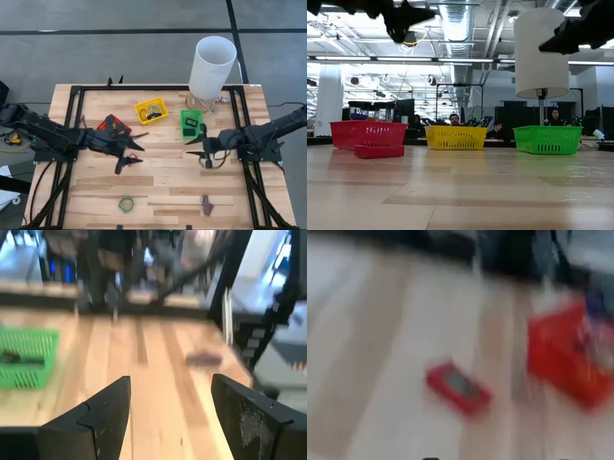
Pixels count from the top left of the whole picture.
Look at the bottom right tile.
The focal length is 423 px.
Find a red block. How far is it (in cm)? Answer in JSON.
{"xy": [459, 387], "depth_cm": 40.4}
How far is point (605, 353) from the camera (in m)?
0.424
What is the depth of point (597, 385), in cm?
40.4
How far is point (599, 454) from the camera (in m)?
0.390
